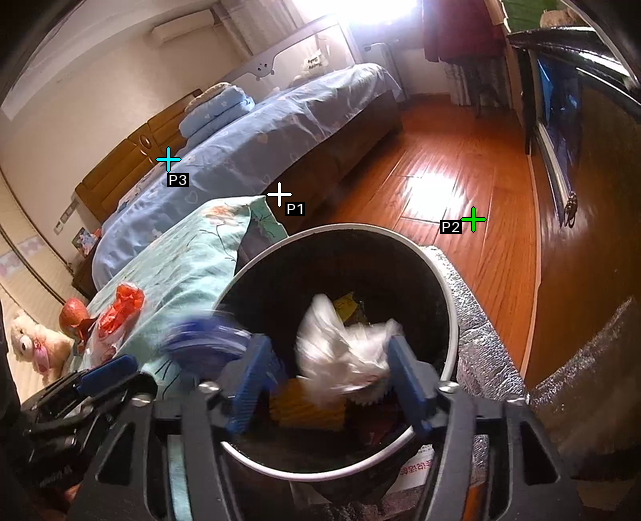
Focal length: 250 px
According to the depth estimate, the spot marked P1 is 0.829 m from the camera.
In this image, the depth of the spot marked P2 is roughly 0.744 m.
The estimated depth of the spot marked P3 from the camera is 1.722 m.
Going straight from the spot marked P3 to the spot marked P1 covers 1.720 m.
